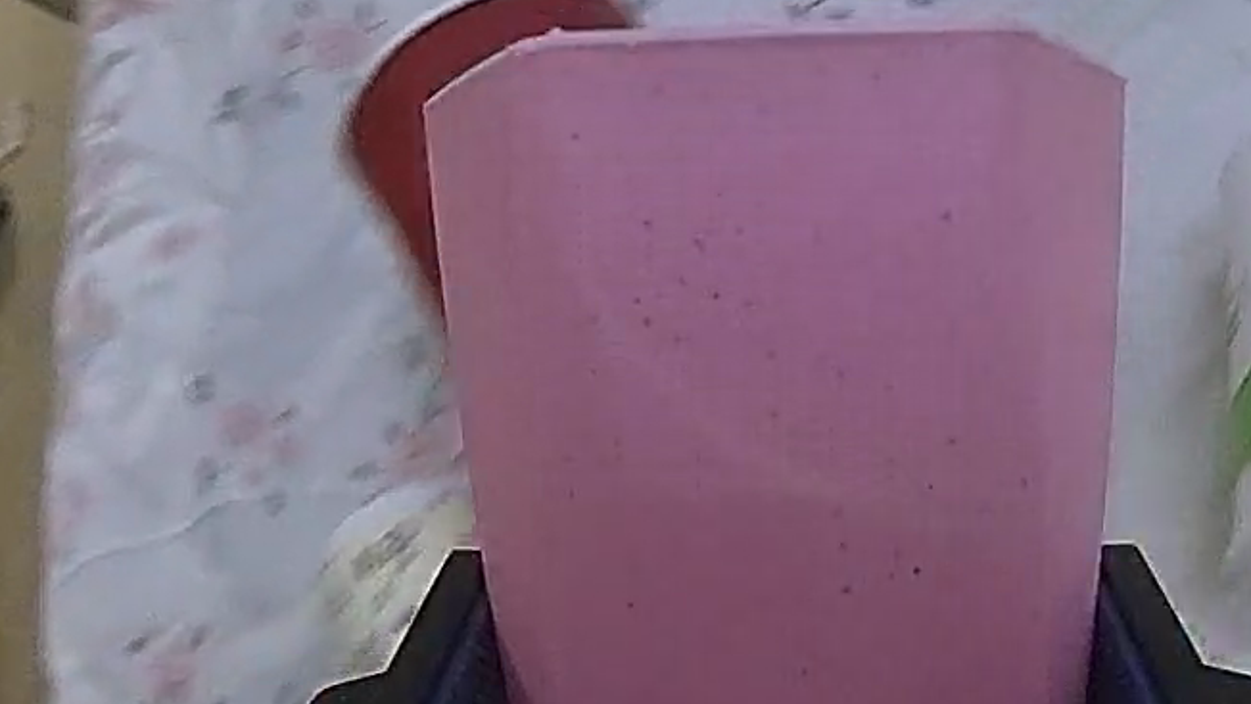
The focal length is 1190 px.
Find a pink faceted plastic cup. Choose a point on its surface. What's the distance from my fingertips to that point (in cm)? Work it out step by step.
Where the fingertips would meet: at (802, 600), depth: about 12.9 cm
Pink faceted plastic cup: at (781, 300), depth: about 8.8 cm
Ahead = object depth - fingertip depth = 8.8 - 12.9 = -4.1 cm
Right of the fingertips: about -0.2 cm
Down from the fingertips: about -3.5 cm
Straight-line distance = sqrt(ahead^2 + right^2 + down^2) = sqrt((-4.1)^2 + (-0.2)^2 + (-3.5)^2) = 5.4 cm
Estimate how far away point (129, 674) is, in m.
0.341
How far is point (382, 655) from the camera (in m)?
0.244
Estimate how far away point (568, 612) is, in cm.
9.6
